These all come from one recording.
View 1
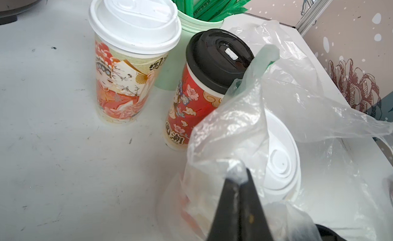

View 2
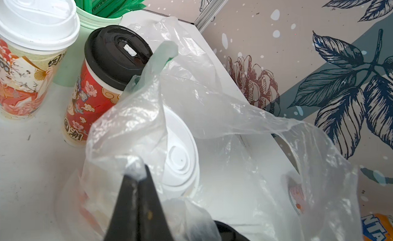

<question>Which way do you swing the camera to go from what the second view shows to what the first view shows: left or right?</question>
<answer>Left.</answer>
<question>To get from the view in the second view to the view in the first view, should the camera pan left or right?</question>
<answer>Left.</answer>
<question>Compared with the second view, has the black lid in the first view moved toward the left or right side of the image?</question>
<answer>Right.</answer>
